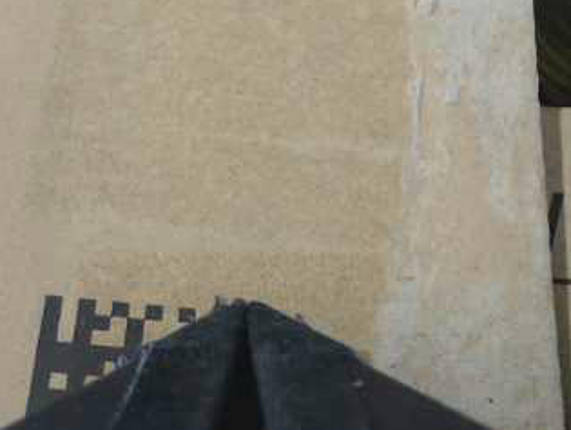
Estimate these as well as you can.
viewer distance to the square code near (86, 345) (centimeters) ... 17.7
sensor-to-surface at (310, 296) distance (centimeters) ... 18.4
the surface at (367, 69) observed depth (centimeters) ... 21.0
